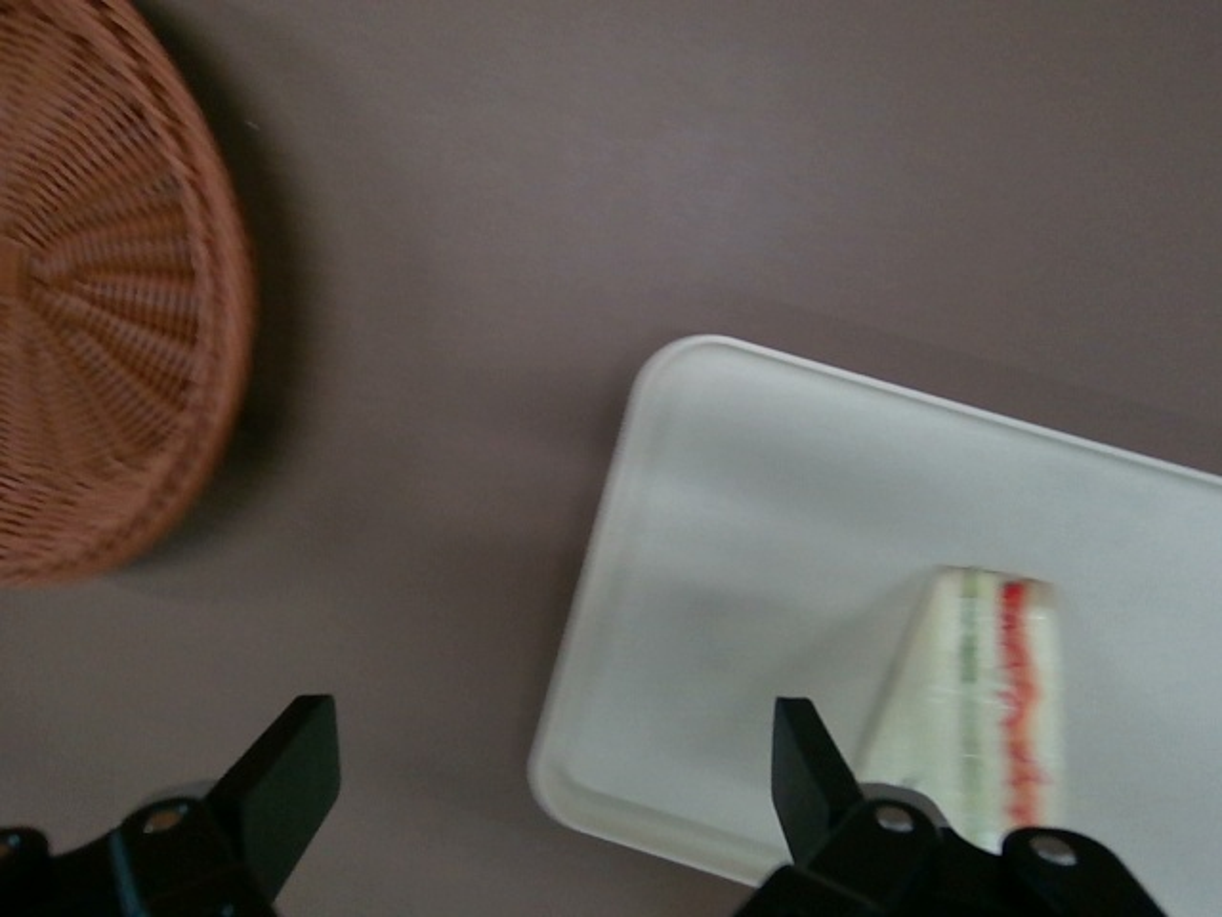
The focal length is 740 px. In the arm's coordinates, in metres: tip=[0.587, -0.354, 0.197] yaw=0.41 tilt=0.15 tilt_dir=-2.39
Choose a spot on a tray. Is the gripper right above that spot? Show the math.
Tray: pixel (766, 514)
Spot straight below the gripper: (644, 492)
Gap right in the picture ≈ 0.057 m
Gap up in the picture ≈ -0.009 m
Picture right, in the arm's axes = (cos(yaw), sin(yaw)) = (cos(0.41), sin(0.41)) = (0.917, 0.399)
Picture up, in the arm's axes = (-sin(yaw), cos(yaw)) = (-0.399, 0.917)
Move = gap right · picture right + gap up · picture up = 0.057 · (0.917, 0.399) + (-0.009) · (-0.399, 0.917) = (0.056, 0.014) m
New position = tip + move = (0.587, -0.354) + (0.056, 0.014) = (0.643, -0.340) m
Length of the move = √(0.056² + 0.014²) = 0.058 m
Lined up (within 0.02 m)? 0.058 ≥ 0.02, so no
